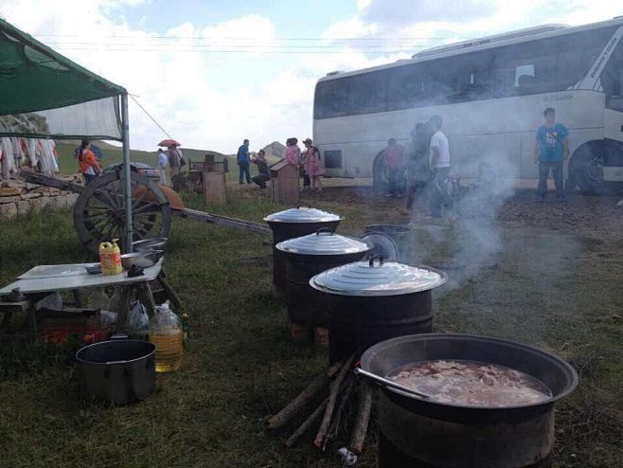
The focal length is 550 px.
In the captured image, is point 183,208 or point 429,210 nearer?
point 183,208

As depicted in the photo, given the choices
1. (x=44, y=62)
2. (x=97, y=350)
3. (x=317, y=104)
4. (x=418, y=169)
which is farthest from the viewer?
(x=317, y=104)

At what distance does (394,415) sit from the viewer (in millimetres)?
2307

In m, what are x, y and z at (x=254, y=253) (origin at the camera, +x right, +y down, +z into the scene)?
(-0.86, 0.29, 8.25)

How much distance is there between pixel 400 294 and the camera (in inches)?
120

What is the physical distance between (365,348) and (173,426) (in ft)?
4.17

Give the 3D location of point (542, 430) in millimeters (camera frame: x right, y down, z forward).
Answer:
(918, 779, 2168)

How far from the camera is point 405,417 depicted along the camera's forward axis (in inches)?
88.0

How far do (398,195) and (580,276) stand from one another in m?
9.56

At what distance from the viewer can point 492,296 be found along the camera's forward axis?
5887 mm

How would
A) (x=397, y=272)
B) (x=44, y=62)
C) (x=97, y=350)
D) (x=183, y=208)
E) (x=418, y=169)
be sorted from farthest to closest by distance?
(x=418, y=169) > (x=183, y=208) > (x=44, y=62) > (x=97, y=350) > (x=397, y=272)

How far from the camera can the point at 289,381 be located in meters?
3.92

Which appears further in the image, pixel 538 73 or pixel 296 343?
pixel 538 73

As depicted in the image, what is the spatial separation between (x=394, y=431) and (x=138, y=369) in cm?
197

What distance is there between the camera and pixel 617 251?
306 inches

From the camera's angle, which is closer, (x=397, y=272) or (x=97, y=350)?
(x=397, y=272)

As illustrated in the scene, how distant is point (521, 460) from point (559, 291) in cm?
429

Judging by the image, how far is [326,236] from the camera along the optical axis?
4.53m

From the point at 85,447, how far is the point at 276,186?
474 inches

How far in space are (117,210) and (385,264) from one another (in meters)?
5.36

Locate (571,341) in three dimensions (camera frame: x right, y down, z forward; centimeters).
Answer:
(215, 89, 452)

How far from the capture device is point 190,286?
21.2ft

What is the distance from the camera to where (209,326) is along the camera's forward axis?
16.8 feet
